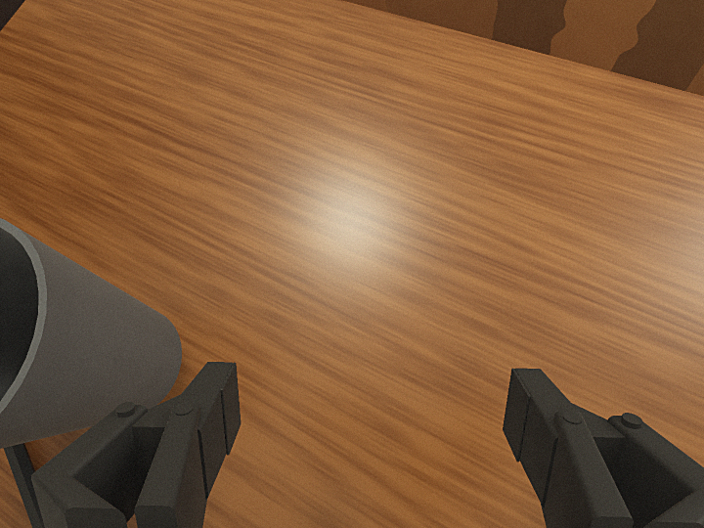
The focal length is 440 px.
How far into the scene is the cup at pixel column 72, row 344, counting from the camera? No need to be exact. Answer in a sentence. The photo places the cup at pixel column 72, row 344 at a depth of 0.16m.
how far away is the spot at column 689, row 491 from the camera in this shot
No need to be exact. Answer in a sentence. The distance between the lens and the spot at column 689, row 491 is 0.09m.
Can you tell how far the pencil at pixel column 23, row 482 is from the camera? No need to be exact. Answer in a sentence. Relative to the camera, the pencil at pixel column 23, row 482 sits at a depth of 0.23m.
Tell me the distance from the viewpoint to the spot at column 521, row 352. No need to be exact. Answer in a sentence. In this image, the depth of the spot at column 521, row 352 is roughly 0.22m.
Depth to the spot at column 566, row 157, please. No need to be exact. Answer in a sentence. The spot at column 566, row 157 lies at roughly 0.25m from the camera.
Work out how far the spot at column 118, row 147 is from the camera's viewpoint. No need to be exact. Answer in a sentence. From the viewpoint of this photo, the spot at column 118, row 147 is 0.30m away.
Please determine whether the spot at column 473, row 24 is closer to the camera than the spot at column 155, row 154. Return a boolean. false
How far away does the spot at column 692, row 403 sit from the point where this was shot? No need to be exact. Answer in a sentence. The estimated depth of the spot at column 692, row 403 from the camera is 0.20m.
